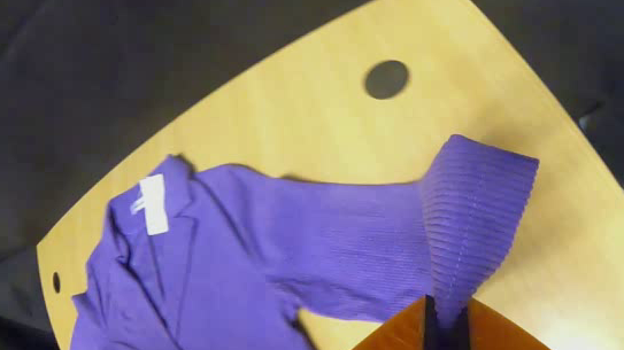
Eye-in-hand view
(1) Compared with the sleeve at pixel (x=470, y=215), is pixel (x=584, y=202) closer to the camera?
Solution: No.
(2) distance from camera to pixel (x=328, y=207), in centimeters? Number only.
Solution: 38
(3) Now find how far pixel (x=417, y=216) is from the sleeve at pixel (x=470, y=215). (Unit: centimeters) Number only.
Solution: 20
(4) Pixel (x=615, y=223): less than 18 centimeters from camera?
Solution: No.
